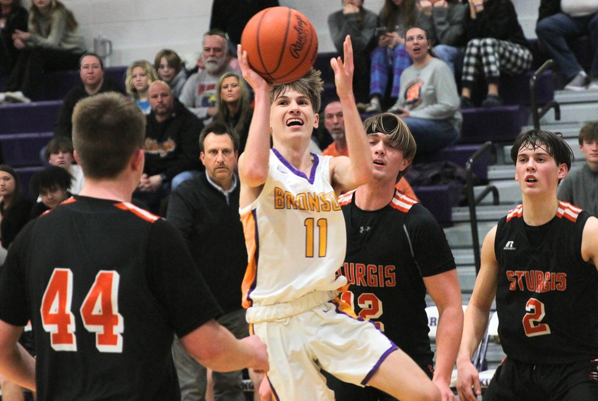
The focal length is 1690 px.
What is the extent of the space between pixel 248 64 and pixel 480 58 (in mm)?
10735

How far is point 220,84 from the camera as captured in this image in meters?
15.9

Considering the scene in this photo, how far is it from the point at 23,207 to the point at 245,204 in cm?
867

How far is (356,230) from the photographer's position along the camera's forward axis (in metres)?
8.72

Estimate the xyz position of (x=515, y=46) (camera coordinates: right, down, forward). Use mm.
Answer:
(2306, -1647, 18078)

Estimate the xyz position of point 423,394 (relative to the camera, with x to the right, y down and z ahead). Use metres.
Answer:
(0.53, 0.82, 7.18)

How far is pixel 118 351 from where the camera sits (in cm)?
523

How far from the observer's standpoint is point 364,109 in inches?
715

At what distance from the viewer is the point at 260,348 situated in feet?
18.8

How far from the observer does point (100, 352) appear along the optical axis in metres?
5.24

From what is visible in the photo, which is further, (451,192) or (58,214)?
(451,192)

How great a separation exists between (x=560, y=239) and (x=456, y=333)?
704 millimetres

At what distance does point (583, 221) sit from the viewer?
8398 mm

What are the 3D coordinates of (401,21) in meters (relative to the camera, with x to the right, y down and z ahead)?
(1.11, -1.96, 18.45)

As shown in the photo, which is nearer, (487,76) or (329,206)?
(329,206)

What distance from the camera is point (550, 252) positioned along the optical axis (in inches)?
332

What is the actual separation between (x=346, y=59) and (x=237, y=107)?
27.7 ft

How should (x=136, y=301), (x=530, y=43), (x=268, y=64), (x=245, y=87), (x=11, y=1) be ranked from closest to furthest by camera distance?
(x=136, y=301), (x=268, y=64), (x=245, y=87), (x=530, y=43), (x=11, y=1)

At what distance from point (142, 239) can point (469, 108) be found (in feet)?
42.8

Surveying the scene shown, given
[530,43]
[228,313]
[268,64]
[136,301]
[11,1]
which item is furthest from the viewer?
[11,1]

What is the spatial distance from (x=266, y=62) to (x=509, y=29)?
10951mm

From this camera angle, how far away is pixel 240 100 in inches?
620

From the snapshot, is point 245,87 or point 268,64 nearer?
point 268,64
